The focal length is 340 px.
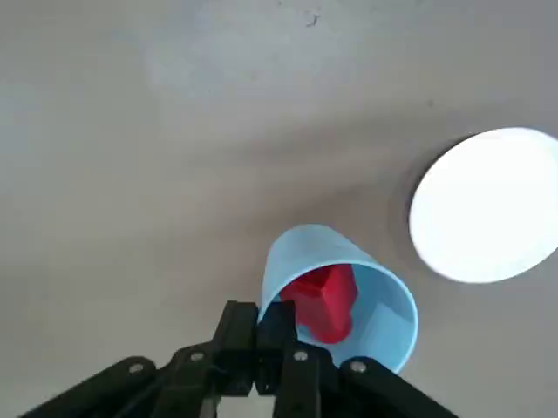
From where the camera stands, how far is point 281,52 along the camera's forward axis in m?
0.34

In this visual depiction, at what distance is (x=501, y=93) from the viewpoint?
0.35 meters

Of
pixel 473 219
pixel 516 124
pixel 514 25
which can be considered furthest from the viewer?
pixel 473 219

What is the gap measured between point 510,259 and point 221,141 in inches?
14.56

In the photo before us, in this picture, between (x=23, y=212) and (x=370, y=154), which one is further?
(x=23, y=212)

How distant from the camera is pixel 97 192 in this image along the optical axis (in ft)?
1.31

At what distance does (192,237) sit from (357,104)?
246mm

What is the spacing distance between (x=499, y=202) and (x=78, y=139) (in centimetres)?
48.2

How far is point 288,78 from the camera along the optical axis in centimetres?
34.8

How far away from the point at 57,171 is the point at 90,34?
6.21 inches

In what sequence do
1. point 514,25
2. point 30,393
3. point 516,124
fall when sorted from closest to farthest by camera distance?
point 514,25 → point 516,124 → point 30,393

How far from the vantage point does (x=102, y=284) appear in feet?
1.46

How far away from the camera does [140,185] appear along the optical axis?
15.54 inches

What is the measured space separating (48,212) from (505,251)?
1.827ft

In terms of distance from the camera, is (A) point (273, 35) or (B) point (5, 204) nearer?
(A) point (273, 35)

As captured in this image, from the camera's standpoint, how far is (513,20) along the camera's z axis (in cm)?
32.4

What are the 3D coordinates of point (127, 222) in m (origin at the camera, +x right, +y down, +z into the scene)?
(-0.189, 0.012, 0.412)

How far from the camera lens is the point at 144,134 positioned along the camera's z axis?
37.3cm

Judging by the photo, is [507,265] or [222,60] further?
[507,265]

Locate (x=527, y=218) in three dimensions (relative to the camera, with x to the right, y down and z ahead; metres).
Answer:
(0.283, 0.006, 0.385)

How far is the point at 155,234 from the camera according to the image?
41.7 cm

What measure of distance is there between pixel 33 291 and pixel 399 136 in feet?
1.67

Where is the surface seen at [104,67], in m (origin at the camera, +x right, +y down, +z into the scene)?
(-0.186, -0.152, 0.350)
